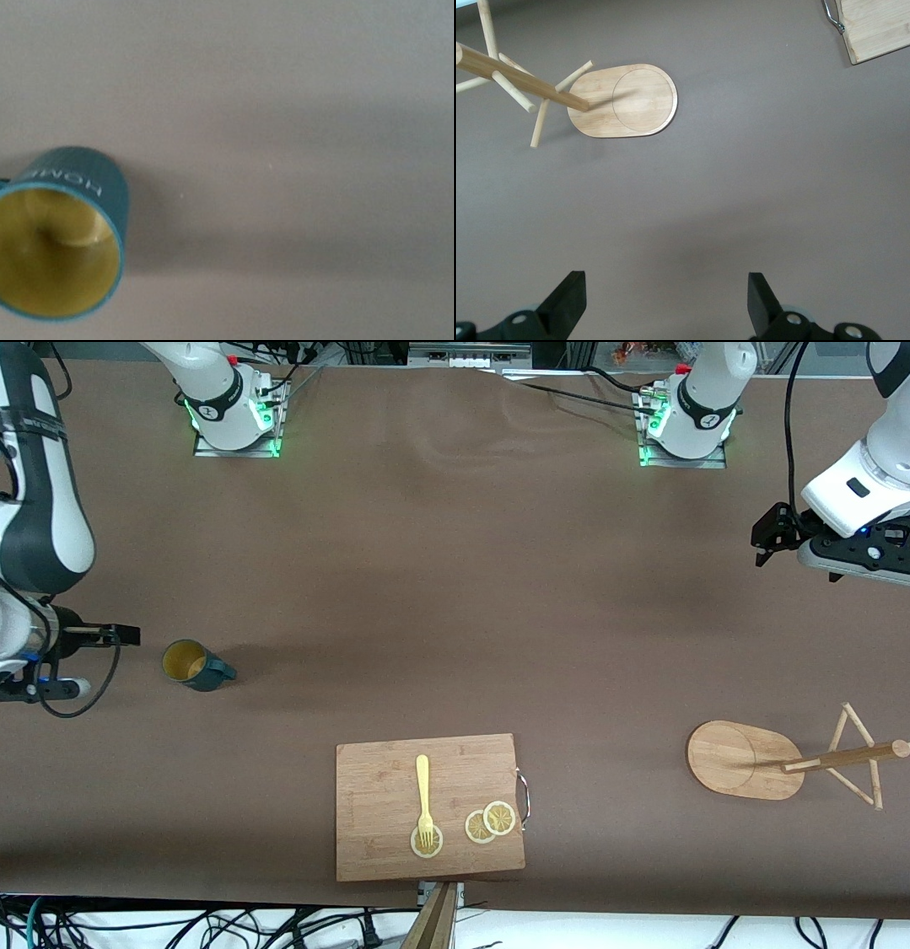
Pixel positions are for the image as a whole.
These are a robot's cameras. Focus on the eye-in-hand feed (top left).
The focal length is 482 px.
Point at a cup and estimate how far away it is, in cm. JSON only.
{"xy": [51, 251], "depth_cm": 34.0}
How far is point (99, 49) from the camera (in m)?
0.305
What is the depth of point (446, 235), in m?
0.355
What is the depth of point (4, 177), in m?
0.334
